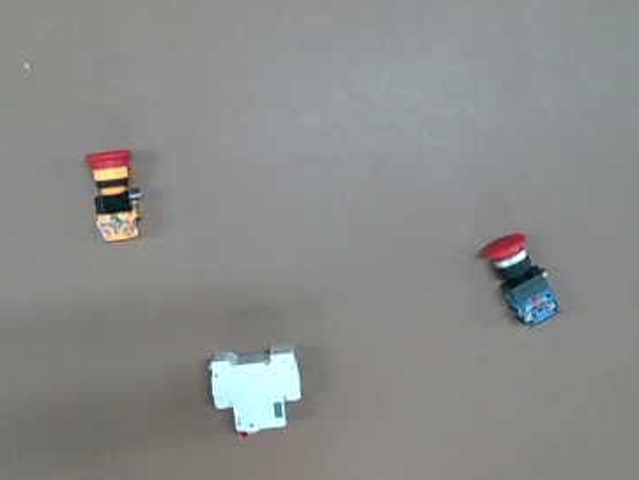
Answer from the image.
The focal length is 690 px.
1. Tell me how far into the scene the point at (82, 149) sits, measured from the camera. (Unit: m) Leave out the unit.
0.606
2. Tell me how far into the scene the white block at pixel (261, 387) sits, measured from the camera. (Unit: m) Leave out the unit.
0.594
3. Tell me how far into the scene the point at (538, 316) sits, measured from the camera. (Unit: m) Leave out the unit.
0.609
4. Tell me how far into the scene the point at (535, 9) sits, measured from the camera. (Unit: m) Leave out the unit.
0.615
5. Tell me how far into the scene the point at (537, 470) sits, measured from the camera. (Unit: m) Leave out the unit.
0.650
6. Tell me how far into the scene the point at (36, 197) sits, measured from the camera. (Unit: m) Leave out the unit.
0.607
